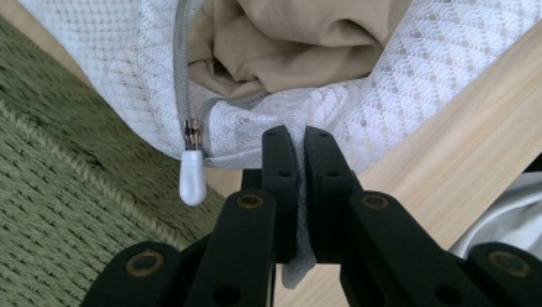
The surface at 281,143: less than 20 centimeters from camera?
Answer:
Yep
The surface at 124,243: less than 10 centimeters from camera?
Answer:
Nope
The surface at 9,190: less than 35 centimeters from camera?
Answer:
Yep
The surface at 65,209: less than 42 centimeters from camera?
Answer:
Yep
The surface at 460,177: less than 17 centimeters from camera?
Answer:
Nope
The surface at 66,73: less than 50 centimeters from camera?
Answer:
Yep
